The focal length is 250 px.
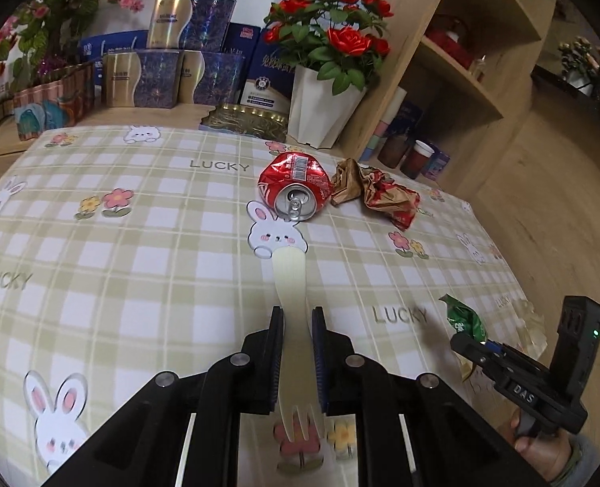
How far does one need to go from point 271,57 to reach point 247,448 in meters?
0.813

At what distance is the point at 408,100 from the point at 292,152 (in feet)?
2.474

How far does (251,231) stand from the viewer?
282 mm

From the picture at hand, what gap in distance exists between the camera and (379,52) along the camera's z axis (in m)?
0.415

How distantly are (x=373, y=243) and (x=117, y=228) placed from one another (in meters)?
0.335

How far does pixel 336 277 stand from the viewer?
0.915 feet

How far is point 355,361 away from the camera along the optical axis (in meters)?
0.071

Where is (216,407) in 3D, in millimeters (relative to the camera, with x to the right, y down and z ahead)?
(-21, 42, 50)

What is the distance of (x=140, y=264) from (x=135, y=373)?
0.349 feet

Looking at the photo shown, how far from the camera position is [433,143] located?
0.766m

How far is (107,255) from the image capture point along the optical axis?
19.1 cm

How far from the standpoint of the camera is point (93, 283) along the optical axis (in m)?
0.167

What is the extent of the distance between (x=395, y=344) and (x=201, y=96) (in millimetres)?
731

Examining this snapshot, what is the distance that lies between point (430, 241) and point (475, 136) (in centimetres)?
53.5

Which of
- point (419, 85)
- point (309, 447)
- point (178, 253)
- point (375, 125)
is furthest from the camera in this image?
point (419, 85)

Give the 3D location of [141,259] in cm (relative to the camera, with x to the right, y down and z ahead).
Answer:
(-15.5, 1.4, 20.6)

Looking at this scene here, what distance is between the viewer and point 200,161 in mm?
344

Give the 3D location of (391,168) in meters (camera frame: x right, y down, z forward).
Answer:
(0.278, -0.228, 0.690)

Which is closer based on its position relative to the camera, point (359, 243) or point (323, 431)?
point (323, 431)

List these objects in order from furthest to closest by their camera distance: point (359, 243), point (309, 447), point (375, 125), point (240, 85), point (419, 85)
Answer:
point (419, 85) > point (240, 85) > point (375, 125) > point (359, 243) > point (309, 447)

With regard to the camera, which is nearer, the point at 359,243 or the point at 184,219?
the point at 184,219

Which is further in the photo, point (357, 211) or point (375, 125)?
point (375, 125)

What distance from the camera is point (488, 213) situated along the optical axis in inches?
26.72
